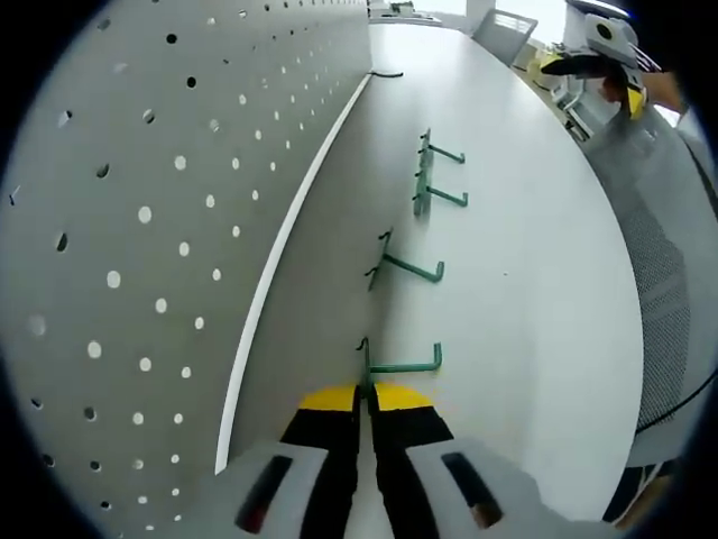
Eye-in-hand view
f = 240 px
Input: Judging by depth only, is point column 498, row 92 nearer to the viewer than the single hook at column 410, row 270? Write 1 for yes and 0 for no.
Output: 0
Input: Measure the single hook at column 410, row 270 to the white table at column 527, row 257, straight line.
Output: 94mm
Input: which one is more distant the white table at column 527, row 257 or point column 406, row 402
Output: The white table at column 527, row 257 sits farther back.
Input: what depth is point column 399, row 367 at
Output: Somewhere near 126mm.
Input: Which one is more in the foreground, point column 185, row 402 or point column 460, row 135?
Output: Point column 185, row 402, by the look of it.
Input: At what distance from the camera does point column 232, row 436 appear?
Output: Approximately 111mm.
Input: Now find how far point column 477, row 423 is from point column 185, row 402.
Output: That's roughly 158mm.
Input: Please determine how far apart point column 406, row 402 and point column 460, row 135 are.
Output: roughly 255mm
